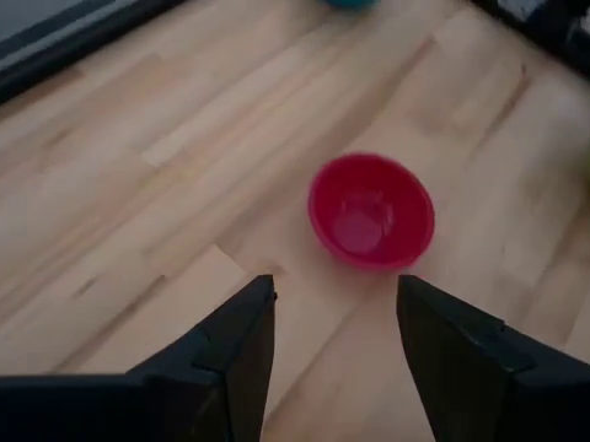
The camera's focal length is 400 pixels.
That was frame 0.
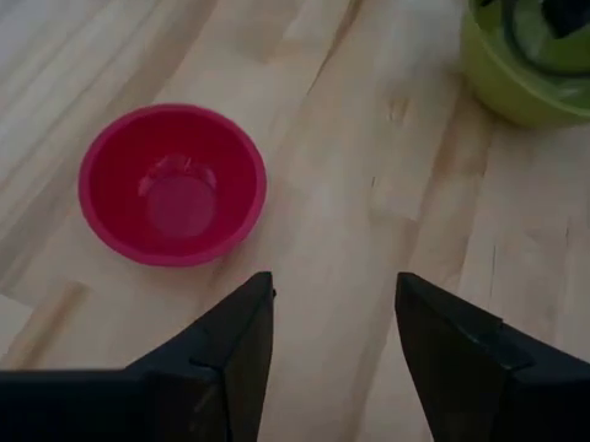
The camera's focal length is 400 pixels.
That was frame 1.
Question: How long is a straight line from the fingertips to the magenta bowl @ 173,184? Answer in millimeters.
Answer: About 224 millimeters

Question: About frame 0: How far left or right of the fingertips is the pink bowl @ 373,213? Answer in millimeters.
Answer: Right 56 millimeters

